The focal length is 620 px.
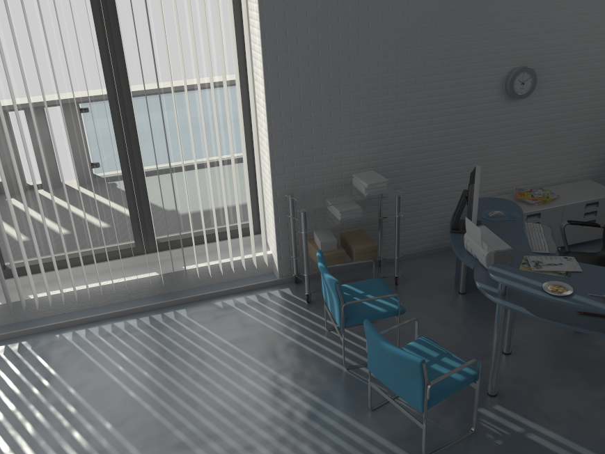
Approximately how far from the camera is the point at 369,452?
3593mm

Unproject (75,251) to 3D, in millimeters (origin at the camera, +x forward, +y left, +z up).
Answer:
(5381, 1982, -210)

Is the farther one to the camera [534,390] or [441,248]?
[441,248]

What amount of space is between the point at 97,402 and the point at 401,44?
11.5 feet

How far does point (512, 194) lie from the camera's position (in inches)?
227

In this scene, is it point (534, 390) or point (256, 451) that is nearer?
point (256, 451)

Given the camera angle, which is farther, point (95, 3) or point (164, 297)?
point (164, 297)

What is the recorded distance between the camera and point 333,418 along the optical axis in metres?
3.86

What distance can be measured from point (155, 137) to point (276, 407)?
2.52 meters

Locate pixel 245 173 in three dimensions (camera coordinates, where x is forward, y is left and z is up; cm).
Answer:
(510, 47, 45)

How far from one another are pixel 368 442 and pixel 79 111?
11.0 ft

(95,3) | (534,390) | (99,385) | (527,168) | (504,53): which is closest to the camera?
(534,390)

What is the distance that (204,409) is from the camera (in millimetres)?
3999

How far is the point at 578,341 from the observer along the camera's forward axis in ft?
14.6

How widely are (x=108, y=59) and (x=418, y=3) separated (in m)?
2.45

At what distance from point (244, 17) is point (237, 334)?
2.39 m

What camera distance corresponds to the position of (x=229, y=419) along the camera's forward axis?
390cm

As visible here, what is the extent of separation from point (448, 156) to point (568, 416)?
2.48 m

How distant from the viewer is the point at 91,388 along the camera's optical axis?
4.24 meters

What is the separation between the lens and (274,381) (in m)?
4.22

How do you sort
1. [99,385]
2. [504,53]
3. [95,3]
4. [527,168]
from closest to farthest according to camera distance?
[99,385], [95,3], [504,53], [527,168]

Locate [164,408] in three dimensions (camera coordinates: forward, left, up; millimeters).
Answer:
(4022, 902, -1187)

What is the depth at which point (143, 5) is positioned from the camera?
4789 mm
